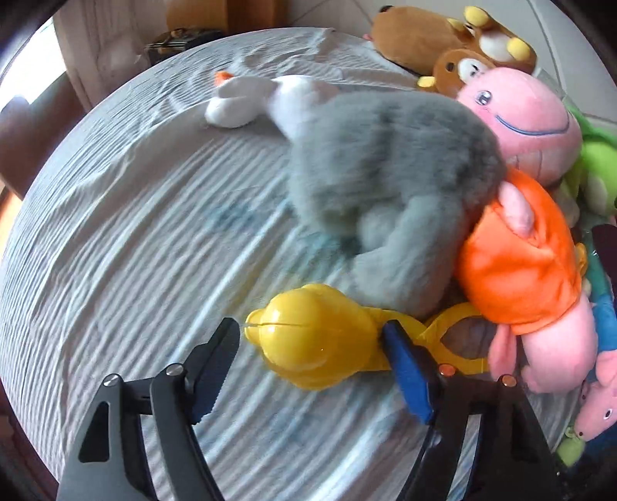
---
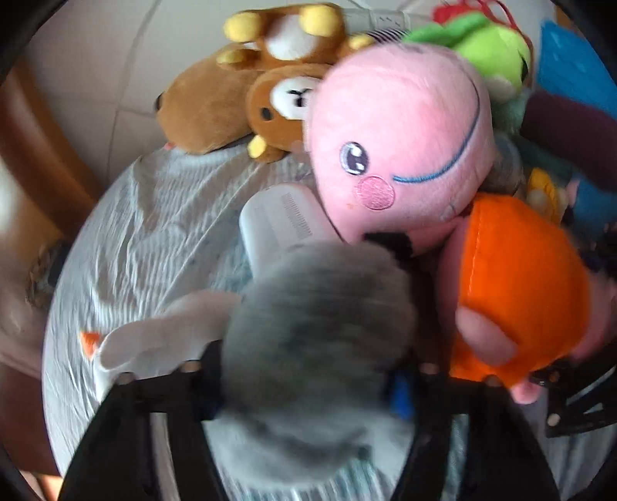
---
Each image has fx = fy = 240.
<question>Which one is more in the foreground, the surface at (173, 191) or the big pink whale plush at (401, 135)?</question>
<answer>the big pink whale plush at (401, 135)</answer>
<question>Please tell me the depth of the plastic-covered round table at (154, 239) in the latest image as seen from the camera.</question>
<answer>around 22.4 centimetres</answer>
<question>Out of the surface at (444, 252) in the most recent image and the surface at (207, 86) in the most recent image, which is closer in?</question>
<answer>the surface at (444, 252) in the most recent image</answer>
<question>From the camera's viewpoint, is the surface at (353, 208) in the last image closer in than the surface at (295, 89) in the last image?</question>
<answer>yes</answer>
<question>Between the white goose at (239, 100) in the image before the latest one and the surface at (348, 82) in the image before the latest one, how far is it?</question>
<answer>around 16.5 centimetres</answer>
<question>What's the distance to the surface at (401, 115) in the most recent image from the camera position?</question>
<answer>around 8.2 centimetres</answer>
